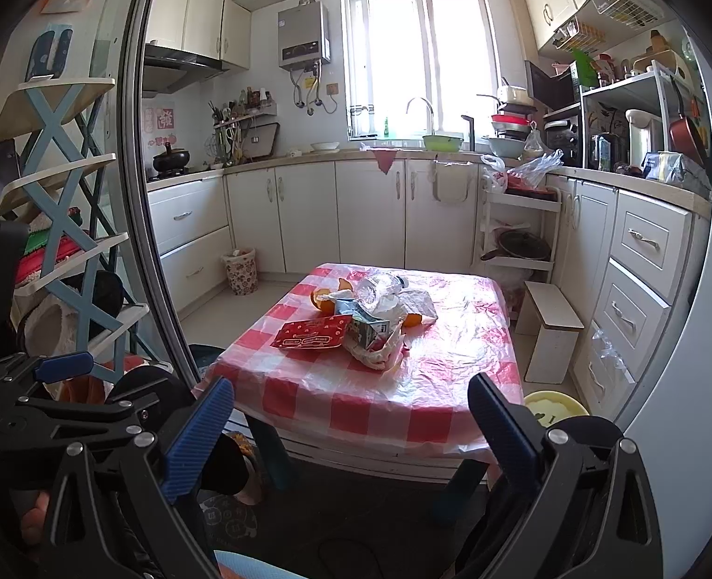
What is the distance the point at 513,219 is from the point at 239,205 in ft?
5.210

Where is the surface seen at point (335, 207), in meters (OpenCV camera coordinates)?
(-0.109, -0.447, 1.532)

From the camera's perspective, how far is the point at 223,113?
1800 mm

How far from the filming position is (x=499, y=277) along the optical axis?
1242 mm

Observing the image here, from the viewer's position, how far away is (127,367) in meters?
0.477

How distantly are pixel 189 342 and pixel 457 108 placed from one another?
7.203 feet

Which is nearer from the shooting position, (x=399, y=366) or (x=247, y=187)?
(x=399, y=366)

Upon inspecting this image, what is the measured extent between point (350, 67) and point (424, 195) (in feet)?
4.067

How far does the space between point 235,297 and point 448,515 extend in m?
1.580

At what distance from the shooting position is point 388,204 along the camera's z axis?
56.97 inches

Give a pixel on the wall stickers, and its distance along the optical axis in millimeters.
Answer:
(159, 125), 1453 millimeters

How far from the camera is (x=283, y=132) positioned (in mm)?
1909

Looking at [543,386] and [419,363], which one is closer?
[419,363]

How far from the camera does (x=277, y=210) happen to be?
162.3 centimetres

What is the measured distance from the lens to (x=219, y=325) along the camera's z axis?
1.371 meters

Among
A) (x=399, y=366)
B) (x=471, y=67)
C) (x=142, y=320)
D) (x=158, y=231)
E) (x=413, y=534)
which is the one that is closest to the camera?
(x=399, y=366)

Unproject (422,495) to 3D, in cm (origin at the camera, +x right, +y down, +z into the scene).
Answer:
(17.7, 53.4, 59.8)

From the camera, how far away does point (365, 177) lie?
4.662 ft
